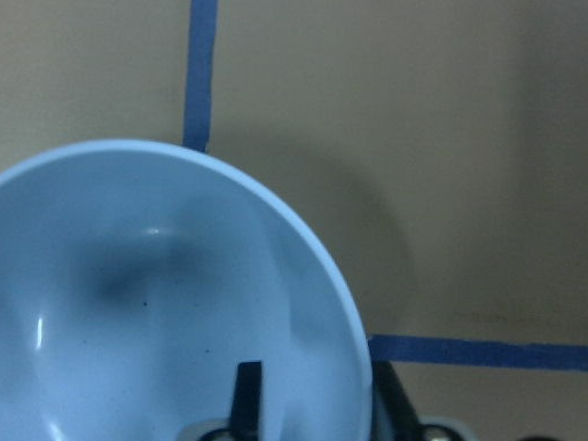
Please tell me the depth of the surface at (549,58) as seen from the camera.
Options: 2.2 centimetres | 9.7 centimetres | 20.0 centimetres | 4.7 centimetres
20.0 centimetres
How far is the surface at (357,213) from me, looking through this camera?
Options: 4.3 centimetres | 20.2 centimetres | 12.1 centimetres | 7.2 centimetres
20.2 centimetres
I want to know how far the surface at (405,217) is from the camera.
Options: 9.6 centimetres | 20.3 centimetres
20.3 centimetres
